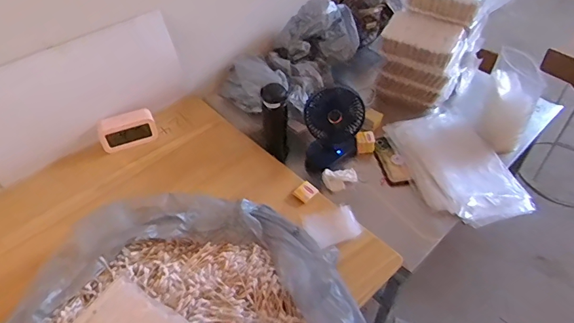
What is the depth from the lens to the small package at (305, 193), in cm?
93.0
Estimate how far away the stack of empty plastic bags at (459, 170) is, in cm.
102.8
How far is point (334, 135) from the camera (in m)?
0.975
